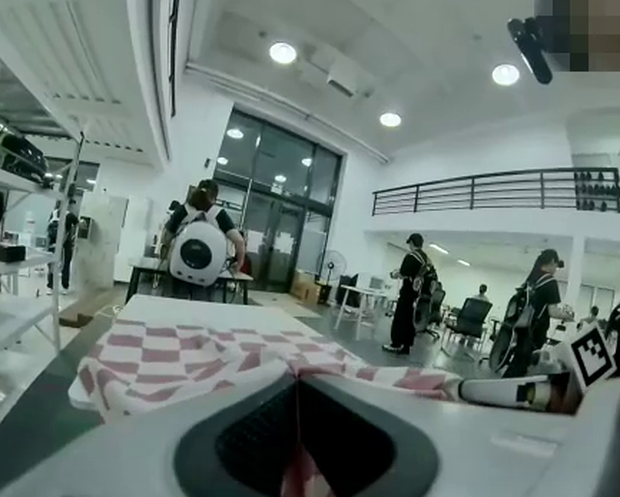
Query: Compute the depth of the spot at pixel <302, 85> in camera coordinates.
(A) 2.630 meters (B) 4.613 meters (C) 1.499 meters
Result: (B)
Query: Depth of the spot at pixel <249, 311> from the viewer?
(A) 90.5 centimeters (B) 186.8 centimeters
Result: (A)
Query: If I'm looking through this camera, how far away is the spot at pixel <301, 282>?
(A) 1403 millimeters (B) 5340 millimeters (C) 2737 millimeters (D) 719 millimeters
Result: (B)
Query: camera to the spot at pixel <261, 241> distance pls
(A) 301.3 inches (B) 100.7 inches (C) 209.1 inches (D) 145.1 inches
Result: (C)
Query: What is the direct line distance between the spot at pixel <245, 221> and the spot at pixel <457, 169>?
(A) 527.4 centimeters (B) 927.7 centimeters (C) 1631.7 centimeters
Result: (A)
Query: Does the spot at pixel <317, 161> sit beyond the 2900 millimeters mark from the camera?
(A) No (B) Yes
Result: (B)
